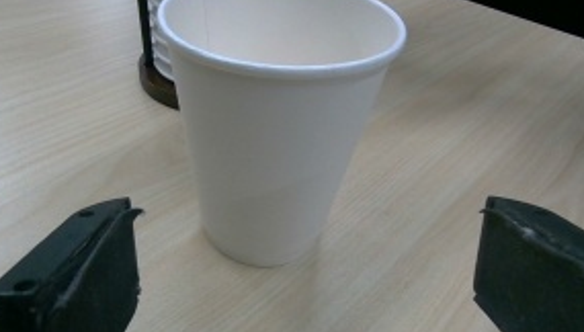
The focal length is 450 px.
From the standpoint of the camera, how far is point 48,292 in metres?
0.063

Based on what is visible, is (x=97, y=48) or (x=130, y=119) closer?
(x=130, y=119)

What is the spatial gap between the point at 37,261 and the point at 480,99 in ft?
1.139

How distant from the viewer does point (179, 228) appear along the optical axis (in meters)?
0.218

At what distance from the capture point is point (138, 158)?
255 mm

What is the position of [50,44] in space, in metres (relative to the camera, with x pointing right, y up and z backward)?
(-0.192, 0.096, -0.348)

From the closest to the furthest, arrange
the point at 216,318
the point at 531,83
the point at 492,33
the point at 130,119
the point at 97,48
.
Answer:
the point at 216,318
the point at 130,119
the point at 97,48
the point at 531,83
the point at 492,33

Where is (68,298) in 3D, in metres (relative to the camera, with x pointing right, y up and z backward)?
(-0.034, -0.020, -0.066)

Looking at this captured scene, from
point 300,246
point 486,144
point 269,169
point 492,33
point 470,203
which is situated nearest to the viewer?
point 269,169

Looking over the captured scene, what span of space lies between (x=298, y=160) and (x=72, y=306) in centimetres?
10.2

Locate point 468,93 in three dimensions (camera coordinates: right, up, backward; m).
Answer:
(0.138, 0.057, -0.360)

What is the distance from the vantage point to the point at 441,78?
14.71 inches

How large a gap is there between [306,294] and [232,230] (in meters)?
0.044

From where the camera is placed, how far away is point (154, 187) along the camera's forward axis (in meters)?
0.238

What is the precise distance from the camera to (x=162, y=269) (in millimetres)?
198

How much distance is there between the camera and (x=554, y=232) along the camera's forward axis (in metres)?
0.081

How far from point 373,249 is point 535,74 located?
27.3 cm

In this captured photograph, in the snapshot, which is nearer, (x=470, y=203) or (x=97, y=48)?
(x=470, y=203)

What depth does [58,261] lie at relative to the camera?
69mm

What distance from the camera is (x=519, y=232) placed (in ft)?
0.279

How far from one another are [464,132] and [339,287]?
0.551ft

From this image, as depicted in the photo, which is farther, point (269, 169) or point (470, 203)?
point (470, 203)

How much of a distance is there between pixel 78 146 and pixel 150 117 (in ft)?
0.162
